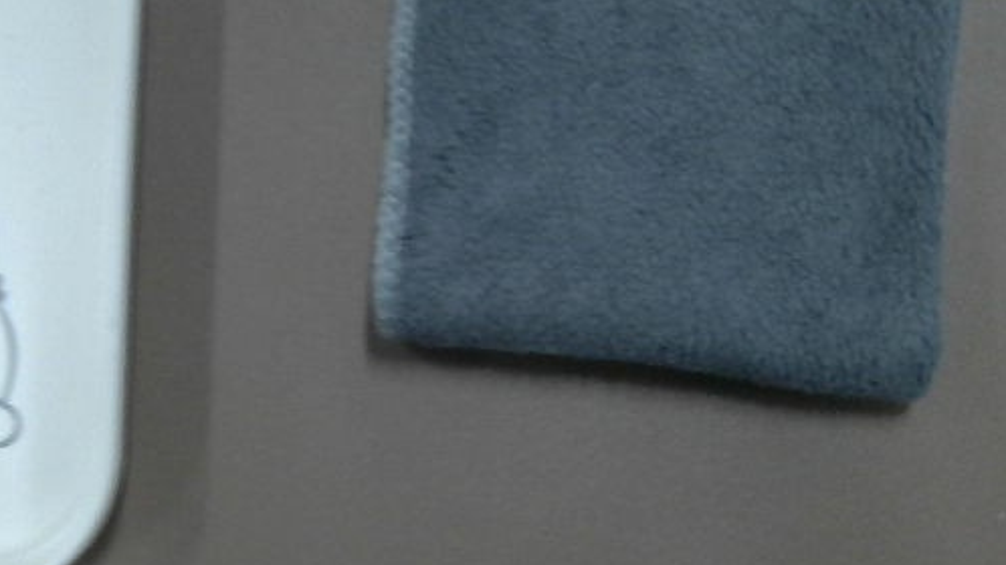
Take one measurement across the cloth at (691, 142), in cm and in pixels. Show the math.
True size ~ 12.4 cm
Endpoints: (388, 121), (944, 161)
Size in the image = sqrt((944 - 388)**2 + (161 - 121)**2) = 557 px
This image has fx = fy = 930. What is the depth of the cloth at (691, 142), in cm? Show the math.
Depth = focal length * true size / size in the image = 930 * 12.4 / 557 = 20.7 cm
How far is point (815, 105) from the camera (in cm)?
20.9
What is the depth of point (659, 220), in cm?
20.8
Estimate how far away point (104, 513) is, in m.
0.219
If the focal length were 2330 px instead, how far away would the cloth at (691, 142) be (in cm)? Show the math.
Depth = focal length * true size / size in the image = 2330 * 12.4 / 557 = 51.9 cm
